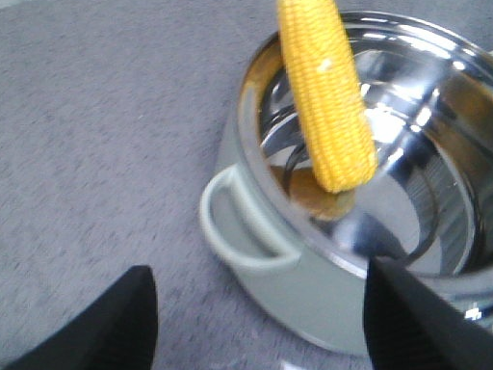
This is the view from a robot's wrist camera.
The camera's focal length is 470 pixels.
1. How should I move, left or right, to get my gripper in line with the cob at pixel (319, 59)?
For the cob at pixel (319, 59), it's right.
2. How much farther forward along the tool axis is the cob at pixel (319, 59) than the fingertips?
About 0.23m along the axis.
